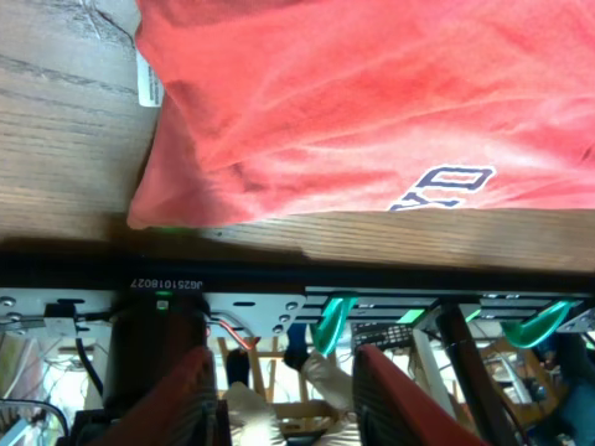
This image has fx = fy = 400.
**Question:** What's the depth of pixel (474, 294) in this frame, in cm?
**Answer:** 35.0 cm

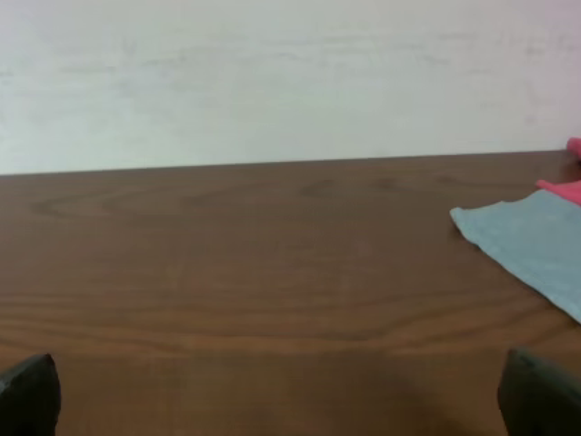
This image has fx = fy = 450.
**Question:** What's the depth of pixel (24, 222) in this frame, in cm?
**Answer:** 50.5 cm

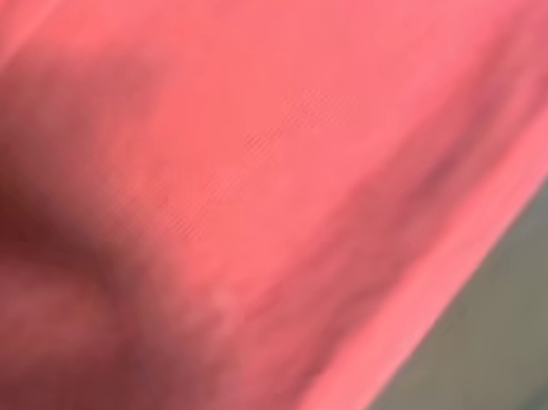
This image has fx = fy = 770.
**Question:** What's the depth of pixel (511, 195) in this frame, in cm?
**Answer:** 17.0 cm

